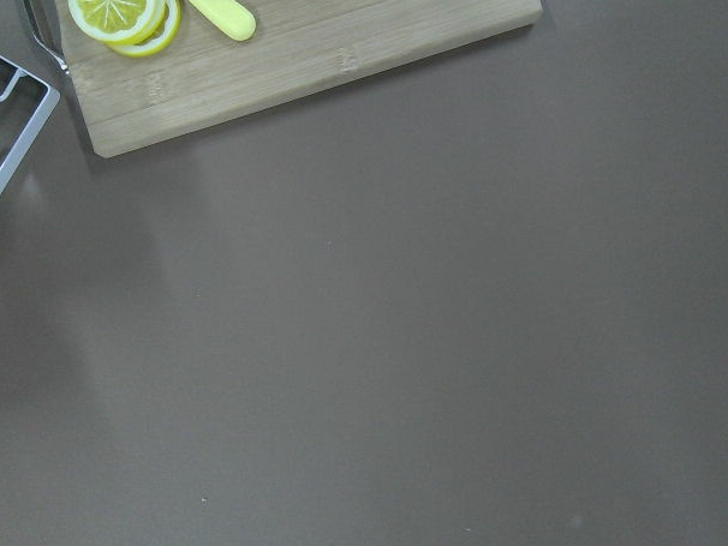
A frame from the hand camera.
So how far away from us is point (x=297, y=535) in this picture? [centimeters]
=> 39.5 centimeters
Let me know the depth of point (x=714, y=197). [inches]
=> 16.2 inches
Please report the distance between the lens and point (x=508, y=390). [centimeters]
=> 40.2 centimeters
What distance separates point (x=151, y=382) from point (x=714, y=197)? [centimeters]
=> 42.9 centimeters
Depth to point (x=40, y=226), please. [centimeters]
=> 39.6 centimeters
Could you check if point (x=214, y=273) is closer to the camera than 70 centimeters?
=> Yes
